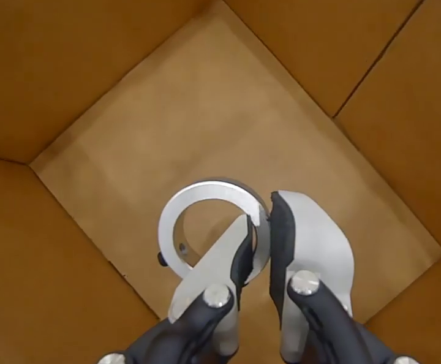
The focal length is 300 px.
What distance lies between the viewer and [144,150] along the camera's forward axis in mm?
254

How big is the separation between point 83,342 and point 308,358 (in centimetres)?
14.4

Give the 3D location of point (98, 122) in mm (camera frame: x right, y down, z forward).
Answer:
(-101, -47, 263)

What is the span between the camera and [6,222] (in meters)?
0.196

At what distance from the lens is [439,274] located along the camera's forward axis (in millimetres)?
193

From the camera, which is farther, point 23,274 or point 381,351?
point 23,274

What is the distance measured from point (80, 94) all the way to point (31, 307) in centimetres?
15.8

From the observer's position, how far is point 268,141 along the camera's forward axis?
0.240 m

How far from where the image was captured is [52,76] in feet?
0.715

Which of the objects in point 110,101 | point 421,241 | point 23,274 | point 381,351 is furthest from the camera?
point 110,101

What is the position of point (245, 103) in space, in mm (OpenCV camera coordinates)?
(19, -62, 246)

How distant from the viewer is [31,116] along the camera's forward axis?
233 mm

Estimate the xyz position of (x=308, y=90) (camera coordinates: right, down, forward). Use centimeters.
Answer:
(6.8, -7.3, 23.7)

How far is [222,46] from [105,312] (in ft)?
0.718

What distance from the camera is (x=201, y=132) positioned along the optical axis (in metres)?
0.249

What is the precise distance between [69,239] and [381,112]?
9.29 inches

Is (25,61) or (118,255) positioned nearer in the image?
(25,61)

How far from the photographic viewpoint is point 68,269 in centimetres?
20.5

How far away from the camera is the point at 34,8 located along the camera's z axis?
17.5 cm

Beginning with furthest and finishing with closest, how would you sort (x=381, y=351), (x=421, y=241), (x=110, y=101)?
1. (x=110, y=101)
2. (x=421, y=241)
3. (x=381, y=351)

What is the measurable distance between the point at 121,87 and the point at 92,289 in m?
0.160

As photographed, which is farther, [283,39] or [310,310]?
[283,39]
